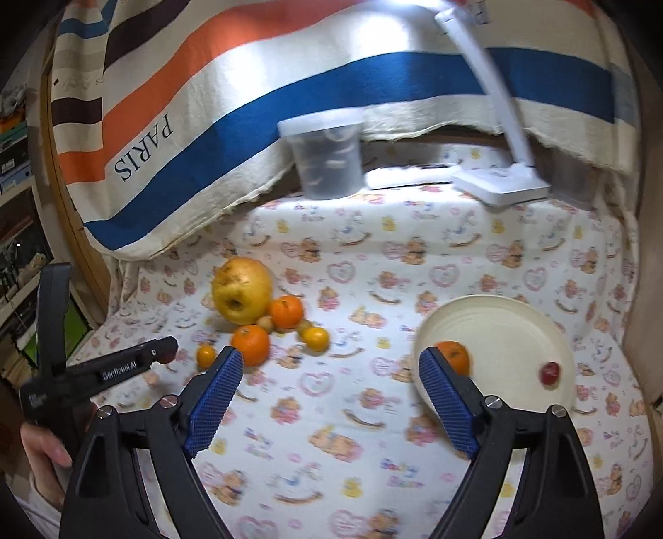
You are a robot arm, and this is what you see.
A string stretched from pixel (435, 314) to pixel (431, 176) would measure 17.4 centimeters.
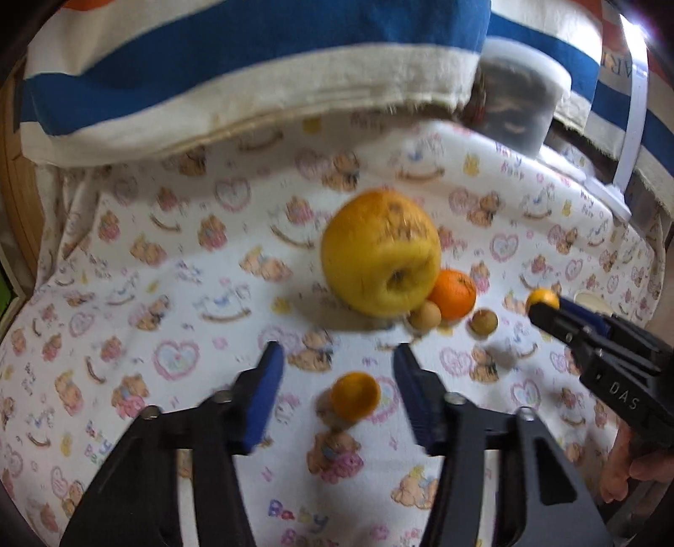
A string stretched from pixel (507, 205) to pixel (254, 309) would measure 23.9 centimeters.
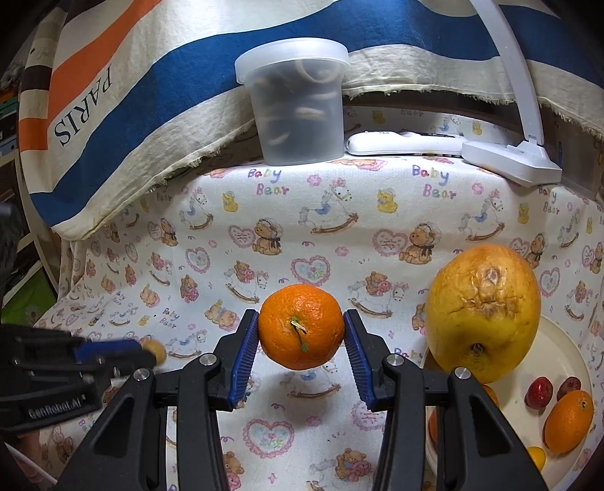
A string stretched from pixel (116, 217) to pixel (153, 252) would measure 9.3 centimeters.
